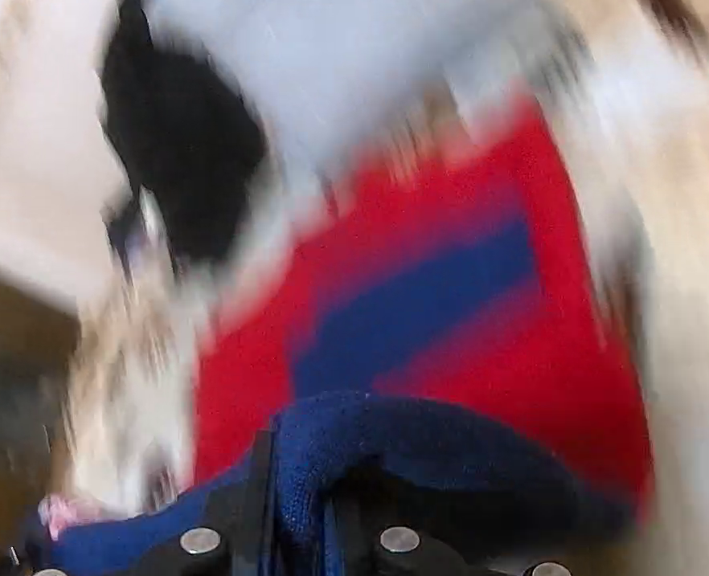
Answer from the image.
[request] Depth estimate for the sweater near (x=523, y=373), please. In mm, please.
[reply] 236 mm
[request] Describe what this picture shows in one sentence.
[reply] A blurry close-up shows a black gripper at a piece of red and navy blue cloth, with a patchy white, tan, black and grey background behind it.
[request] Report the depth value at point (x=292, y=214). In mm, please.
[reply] 539 mm
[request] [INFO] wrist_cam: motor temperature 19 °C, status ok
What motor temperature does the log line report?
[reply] The log line reports a motor temperature of 19 °C.
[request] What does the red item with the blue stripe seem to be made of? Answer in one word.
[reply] Fabric
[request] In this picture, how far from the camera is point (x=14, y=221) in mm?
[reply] 1167 mm
